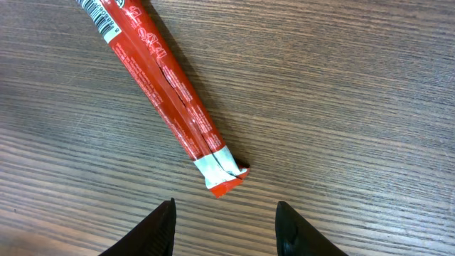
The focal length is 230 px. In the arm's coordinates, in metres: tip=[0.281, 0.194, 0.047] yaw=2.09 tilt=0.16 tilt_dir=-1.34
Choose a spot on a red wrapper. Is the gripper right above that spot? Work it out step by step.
Red wrapper: at (125, 25)
Spot straight below the gripper: (237, 158)
Error right in the picture ≈ -0.060 m
Error up in the picture ≈ 0.072 m
Picture right, in the arm's axes = (cos(yaw), sin(yaw)) = (cos(2.09), sin(2.09)) = (-0.496, 0.868)
Picture up, in the arm's axes = (-sin(yaw), cos(yaw)) = (-0.868, -0.496)
Move = error right * picture right + error up * picture up = -0.060 * (-0.496, 0.868) + 0.072 * (-0.868, -0.496) = (-0.033, -0.088) m
Goal = tip + move = (0.281, 0.194) + (-0.033, -0.088) = (0.248, 0.106) m
Length of the move = sqrt((-0.033)^2 + (-0.088)^2) = 0.094 m
Lined up (within 0.02 m)? 0.094 >= 0.02, so no
